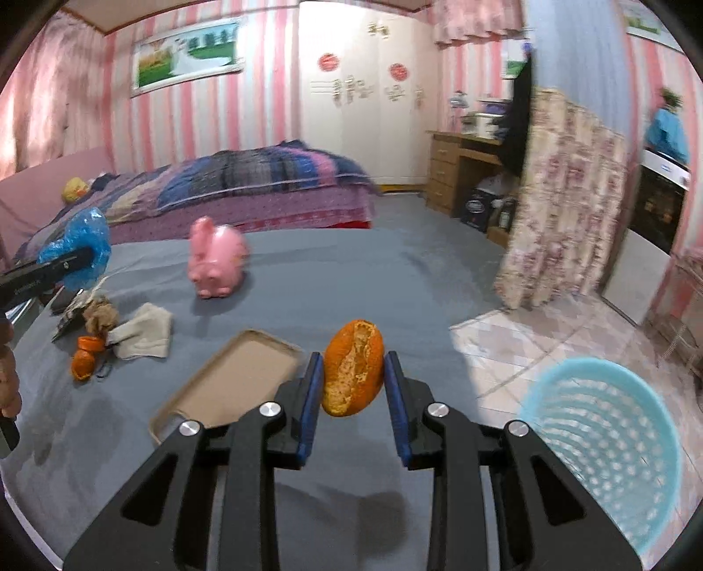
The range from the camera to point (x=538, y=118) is 65cm.
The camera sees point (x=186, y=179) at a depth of 104cm.
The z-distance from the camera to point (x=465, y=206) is 206cm.
